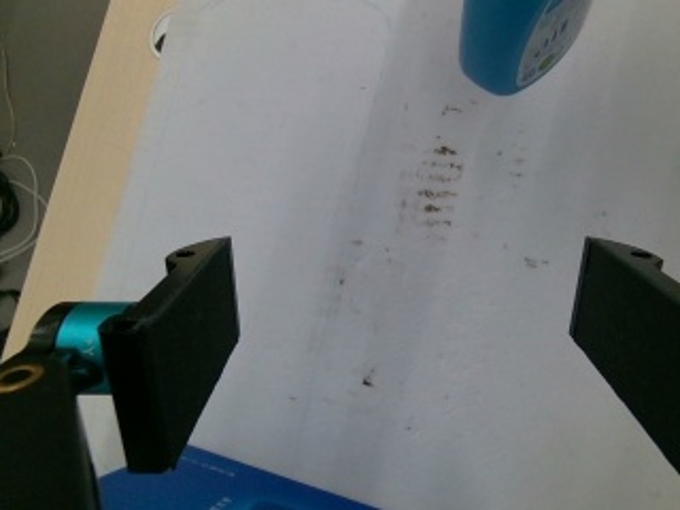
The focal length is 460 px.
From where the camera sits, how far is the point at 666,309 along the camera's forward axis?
0.246ft

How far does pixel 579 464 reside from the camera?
29.3 cm

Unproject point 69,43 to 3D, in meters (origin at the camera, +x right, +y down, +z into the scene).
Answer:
(-0.721, -0.564, 1.263)

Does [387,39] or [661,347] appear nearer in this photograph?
[661,347]

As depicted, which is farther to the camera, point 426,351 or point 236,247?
point 236,247

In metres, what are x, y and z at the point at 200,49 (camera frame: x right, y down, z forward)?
(-0.120, -0.178, 0.406)

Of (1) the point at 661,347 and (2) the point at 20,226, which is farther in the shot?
(2) the point at 20,226

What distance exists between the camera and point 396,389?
1.074 ft

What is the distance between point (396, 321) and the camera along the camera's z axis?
33.4cm

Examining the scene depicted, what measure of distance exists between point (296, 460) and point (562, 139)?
0.302 meters

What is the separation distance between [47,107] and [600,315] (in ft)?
4.847

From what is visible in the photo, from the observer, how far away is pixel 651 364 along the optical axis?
0.079 metres

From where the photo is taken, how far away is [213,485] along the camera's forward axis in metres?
0.319

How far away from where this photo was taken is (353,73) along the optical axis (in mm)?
369

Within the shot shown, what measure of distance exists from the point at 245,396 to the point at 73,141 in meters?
0.297

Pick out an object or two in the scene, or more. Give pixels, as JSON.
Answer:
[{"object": "bottle", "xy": [521, 41]}]

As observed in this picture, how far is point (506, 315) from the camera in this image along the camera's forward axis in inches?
12.45

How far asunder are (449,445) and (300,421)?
0.354 feet
